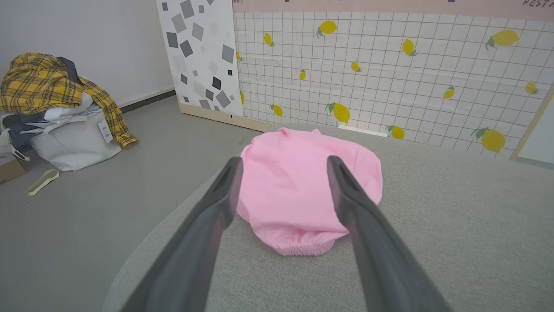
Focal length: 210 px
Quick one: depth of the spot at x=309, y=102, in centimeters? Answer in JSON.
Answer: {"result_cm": 103.8}
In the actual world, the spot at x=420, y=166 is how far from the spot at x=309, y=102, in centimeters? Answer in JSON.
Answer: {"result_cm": 72.6}
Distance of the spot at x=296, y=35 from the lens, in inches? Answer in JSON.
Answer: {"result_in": 35.5}
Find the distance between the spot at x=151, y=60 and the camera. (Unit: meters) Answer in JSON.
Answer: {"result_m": 1.656}
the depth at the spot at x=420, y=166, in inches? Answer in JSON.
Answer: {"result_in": 14.8}
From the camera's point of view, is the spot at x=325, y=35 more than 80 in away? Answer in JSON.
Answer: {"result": false}
